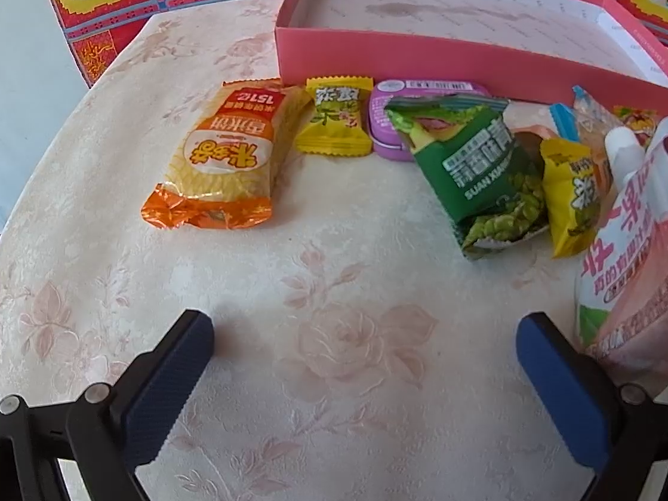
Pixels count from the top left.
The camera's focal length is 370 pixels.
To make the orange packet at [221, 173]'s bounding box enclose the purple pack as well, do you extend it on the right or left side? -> right
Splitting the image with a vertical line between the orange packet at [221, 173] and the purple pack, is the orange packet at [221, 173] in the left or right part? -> left
